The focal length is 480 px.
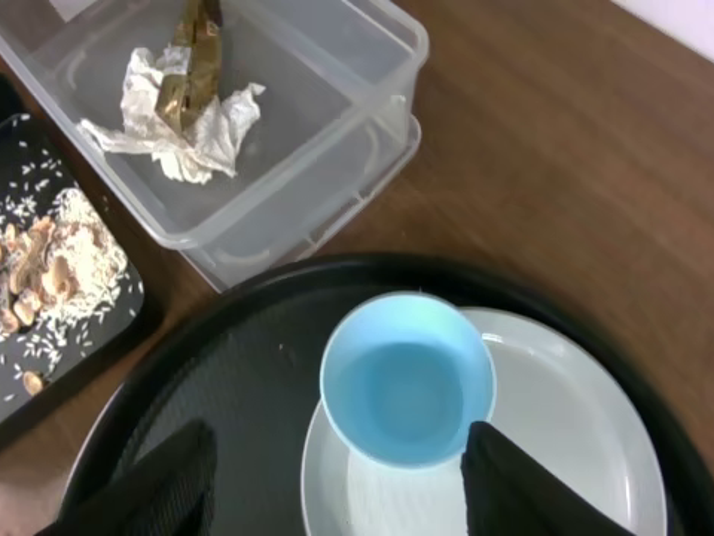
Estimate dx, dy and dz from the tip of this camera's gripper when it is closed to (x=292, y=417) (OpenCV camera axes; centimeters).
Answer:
(-3.6, 5.8, 20.3)

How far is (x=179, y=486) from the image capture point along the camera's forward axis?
0.244ft

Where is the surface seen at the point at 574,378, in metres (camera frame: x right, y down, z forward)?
(0.124, 0.063, 0.281)

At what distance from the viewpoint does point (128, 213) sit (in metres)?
0.363

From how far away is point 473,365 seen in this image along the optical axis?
8.98 inches

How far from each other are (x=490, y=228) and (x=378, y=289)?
0.090 m

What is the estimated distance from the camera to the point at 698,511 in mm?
253

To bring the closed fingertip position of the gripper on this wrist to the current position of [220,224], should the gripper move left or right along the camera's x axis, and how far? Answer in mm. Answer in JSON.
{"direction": "left", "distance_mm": 62}

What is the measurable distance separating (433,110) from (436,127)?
16 mm

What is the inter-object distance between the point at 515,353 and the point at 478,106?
19.7cm

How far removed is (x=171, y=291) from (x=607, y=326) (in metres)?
0.291

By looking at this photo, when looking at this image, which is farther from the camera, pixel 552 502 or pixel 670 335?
pixel 670 335

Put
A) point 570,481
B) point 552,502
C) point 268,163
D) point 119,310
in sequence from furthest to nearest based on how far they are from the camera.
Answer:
1. point 268,163
2. point 119,310
3. point 570,481
4. point 552,502

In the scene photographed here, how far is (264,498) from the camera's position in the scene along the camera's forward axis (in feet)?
0.925

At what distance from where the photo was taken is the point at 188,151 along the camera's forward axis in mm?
320

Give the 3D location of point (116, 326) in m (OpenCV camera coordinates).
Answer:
(-0.167, 0.041, 0.327)

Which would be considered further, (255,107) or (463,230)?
(255,107)

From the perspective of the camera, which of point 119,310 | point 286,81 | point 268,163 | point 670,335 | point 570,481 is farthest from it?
point 286,81

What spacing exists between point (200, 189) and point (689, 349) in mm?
344

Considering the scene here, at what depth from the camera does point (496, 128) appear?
0.369 m

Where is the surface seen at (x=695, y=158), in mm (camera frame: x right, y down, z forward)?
(239, -77, 349)

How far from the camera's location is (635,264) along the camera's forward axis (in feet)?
1.059

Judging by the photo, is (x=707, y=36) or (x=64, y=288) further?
(x=707, y=36)

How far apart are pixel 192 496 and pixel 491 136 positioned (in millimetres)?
343

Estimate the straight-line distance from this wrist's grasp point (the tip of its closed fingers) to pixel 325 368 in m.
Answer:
0.120

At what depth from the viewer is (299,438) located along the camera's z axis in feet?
0.962

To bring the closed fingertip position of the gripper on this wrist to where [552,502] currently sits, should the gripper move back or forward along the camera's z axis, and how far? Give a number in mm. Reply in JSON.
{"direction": "back", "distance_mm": 31}
